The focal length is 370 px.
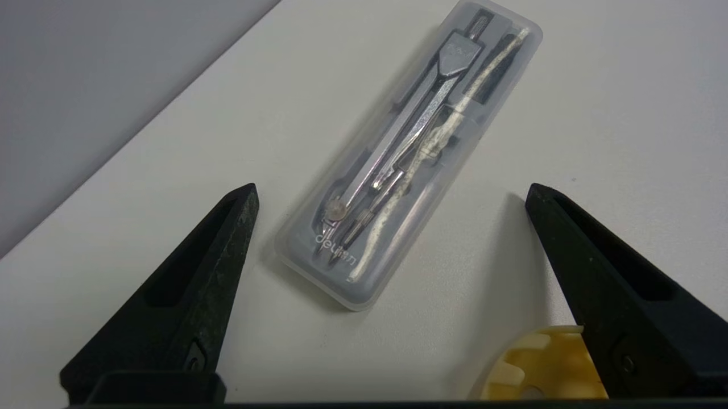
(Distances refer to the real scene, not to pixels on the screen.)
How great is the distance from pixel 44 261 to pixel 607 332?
187 millimetres

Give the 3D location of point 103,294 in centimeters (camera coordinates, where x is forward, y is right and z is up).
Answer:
(13.3, -9.5, -3.2)

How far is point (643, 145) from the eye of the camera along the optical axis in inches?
5.90

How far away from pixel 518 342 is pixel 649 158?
0.10 m

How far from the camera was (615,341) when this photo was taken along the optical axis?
0.08m

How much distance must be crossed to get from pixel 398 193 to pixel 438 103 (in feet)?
0.13

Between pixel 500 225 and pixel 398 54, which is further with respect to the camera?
pixel 398 54

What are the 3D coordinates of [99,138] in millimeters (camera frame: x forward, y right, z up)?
(144, -105, 27)

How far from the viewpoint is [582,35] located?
0.561 ft

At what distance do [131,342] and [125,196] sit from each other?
100mm

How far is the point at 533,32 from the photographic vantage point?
6.16 inches

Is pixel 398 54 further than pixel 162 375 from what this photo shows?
Yes

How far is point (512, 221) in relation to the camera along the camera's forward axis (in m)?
0.14

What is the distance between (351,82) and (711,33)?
0.556 feet

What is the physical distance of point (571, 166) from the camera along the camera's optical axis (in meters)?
0.15

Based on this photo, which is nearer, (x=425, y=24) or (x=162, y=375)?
(x=162, y=375)

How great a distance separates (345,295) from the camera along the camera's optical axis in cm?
12.4

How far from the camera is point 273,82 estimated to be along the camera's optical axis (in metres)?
0.17

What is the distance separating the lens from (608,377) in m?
0.09

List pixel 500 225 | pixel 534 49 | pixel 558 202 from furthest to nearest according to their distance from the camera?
pixel 534 49 → pixel 500 225 → pixel 558 202

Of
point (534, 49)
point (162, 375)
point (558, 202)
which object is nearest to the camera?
point (162, 375)

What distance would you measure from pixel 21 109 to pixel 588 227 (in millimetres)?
174

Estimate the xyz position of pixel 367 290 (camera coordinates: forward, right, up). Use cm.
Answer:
(12.5, 0.1, -2.8)
